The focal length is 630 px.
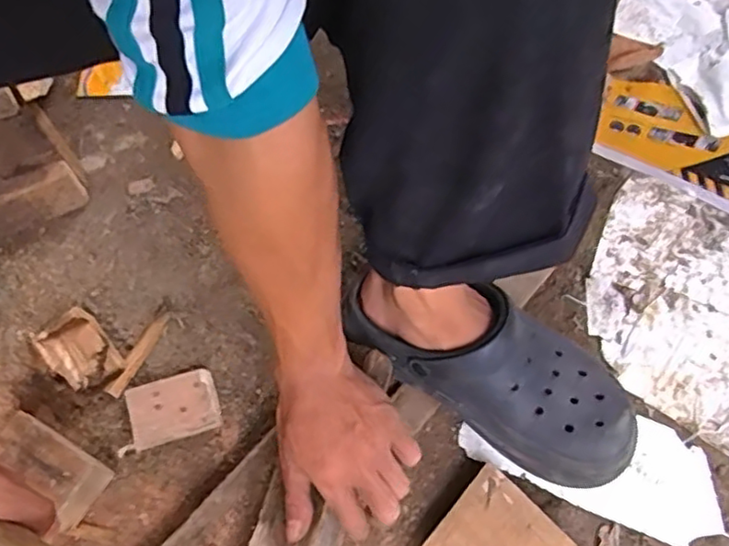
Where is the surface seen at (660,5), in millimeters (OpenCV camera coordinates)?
(370, -335, 785)

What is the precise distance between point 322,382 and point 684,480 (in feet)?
1.176

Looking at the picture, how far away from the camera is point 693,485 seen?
0.576 m

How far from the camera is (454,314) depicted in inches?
19.39

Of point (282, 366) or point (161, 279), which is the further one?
point (161, 279)

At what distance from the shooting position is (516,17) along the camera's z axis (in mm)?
275

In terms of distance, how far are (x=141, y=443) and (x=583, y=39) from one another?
505mm

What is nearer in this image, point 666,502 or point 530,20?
point 530,20

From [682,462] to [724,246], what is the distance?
0.795 feet

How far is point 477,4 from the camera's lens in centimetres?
27.0

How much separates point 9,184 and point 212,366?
268mm

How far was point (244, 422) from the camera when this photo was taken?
2.012 feet

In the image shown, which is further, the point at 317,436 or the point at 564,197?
the point at 317,436

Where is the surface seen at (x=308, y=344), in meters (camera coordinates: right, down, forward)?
(-0.037, 0.048, 0.423)

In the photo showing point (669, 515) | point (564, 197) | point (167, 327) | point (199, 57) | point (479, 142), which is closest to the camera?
point (199, 57)

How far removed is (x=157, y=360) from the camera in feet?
2.075

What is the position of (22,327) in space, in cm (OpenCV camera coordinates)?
(-34.9, 5.6, 64.1)

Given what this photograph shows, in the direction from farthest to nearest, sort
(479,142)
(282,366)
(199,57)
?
(282,366) > (479,142) > (199,57)

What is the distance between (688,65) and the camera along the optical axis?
0.755 meters

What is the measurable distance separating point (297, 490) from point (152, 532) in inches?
7.13

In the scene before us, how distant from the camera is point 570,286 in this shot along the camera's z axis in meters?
0.673

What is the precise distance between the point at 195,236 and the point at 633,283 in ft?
1.540

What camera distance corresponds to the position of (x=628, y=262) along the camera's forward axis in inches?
26.40
